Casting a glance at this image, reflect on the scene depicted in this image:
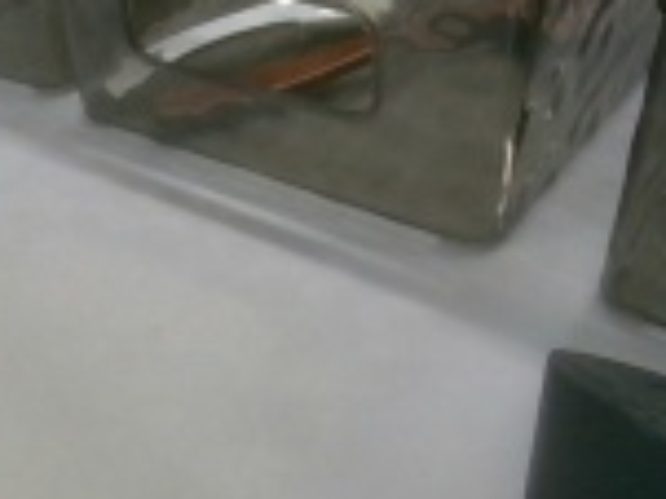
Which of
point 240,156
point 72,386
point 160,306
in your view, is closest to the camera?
point 72,386

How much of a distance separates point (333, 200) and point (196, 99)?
5.1cm

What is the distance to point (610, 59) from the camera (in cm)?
29.0

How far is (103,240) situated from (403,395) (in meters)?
0.101

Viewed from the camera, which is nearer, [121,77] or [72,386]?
[72,386]

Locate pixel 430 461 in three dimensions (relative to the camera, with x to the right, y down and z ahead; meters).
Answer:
(0.020, 0.046, 0.216)

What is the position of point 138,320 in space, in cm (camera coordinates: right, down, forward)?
(-5.1, 1.8, 25.0)

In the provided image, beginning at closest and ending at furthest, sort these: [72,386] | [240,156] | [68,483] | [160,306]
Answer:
[68,483] < [72,386] < [160,306] < [240,156]

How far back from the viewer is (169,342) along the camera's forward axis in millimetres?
244

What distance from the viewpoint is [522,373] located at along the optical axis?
237 mm

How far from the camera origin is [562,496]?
0.097 metres

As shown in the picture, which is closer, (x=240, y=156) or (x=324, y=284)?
(x=324, y=284)

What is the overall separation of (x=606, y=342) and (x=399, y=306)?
48mm

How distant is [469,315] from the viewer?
25.2 centimetres

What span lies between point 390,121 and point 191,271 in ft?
0.213

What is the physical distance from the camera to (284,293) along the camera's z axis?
0.846 feet

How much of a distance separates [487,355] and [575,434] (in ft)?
0.481

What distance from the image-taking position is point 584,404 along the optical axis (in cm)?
9.4

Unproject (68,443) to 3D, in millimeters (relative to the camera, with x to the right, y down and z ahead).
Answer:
(-62, 46, 218)

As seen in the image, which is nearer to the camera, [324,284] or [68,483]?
[68,483]

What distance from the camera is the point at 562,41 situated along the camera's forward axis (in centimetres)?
25.0

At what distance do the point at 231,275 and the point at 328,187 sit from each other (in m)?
0.039

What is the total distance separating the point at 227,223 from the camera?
28.1 cm
